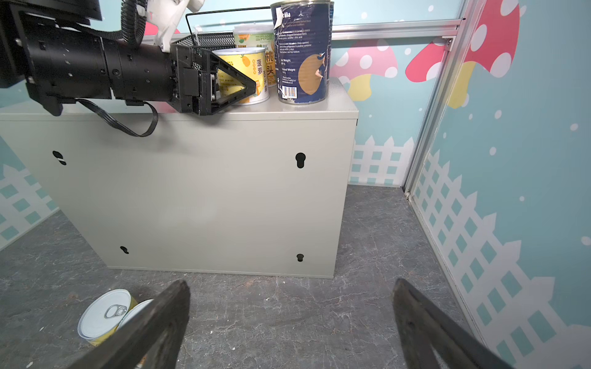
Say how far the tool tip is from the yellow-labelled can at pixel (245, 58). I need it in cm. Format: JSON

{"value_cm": 26.4}

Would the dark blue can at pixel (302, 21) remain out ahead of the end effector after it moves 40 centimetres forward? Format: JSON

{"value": false}

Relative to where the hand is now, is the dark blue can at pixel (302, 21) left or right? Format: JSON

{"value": "right"}

